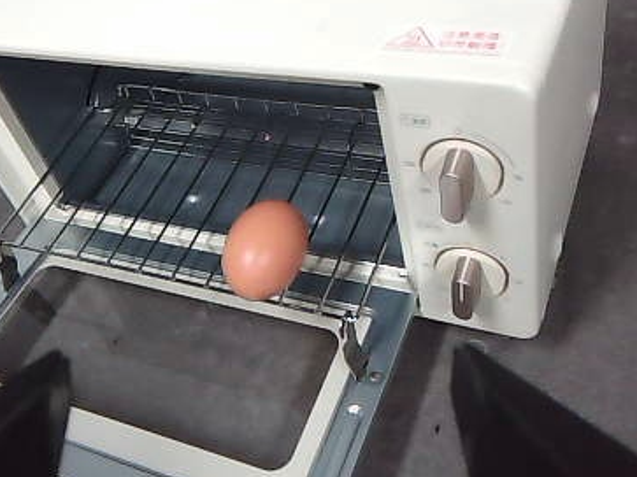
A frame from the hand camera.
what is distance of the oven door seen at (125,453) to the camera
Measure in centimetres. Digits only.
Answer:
45.3
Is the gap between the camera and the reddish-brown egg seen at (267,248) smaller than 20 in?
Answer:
Yes.
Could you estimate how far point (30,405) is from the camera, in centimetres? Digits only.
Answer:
10.2
